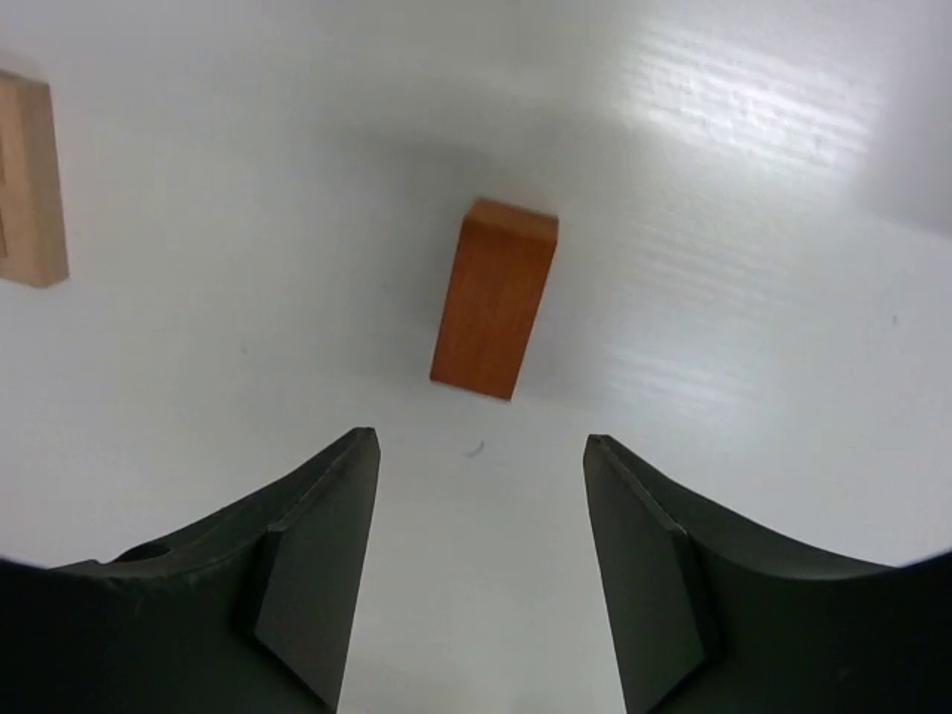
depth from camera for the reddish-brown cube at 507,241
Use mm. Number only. 174
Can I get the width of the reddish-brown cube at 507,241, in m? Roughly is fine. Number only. 0.03
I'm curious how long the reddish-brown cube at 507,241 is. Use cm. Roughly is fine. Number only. 6
